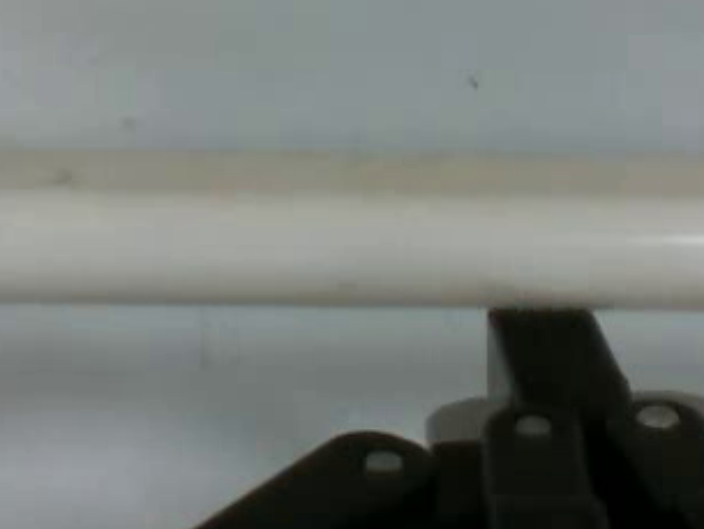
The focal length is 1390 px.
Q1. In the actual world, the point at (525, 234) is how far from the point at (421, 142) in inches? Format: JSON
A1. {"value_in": 5.9}

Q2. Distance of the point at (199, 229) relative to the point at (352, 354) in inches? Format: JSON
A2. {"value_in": 4.9}

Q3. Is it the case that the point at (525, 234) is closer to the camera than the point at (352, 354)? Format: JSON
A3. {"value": true}

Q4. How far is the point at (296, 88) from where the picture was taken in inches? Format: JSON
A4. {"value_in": 12.3}

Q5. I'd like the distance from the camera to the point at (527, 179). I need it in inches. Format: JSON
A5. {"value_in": 6.4}

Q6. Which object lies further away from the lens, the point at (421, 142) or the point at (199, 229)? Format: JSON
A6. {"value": "point at (421, 142)"}

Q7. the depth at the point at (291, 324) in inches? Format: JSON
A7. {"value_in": 11.2}

